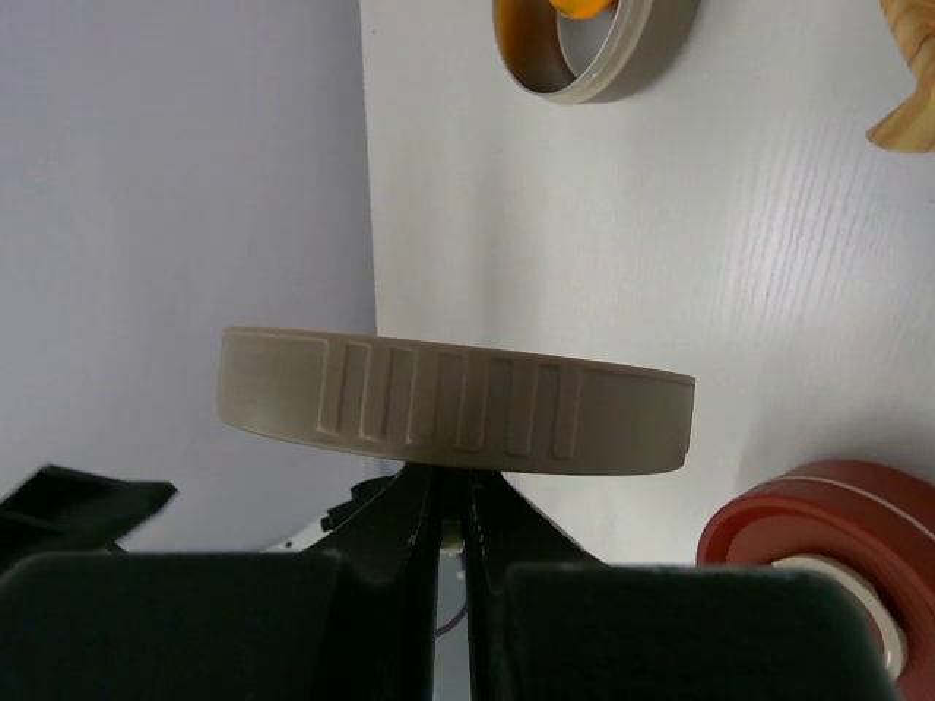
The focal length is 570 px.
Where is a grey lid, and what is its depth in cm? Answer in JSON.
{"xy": [453, 400], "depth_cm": 9.1}
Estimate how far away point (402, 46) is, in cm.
55.5
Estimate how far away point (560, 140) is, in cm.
39.7
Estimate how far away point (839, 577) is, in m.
0.225
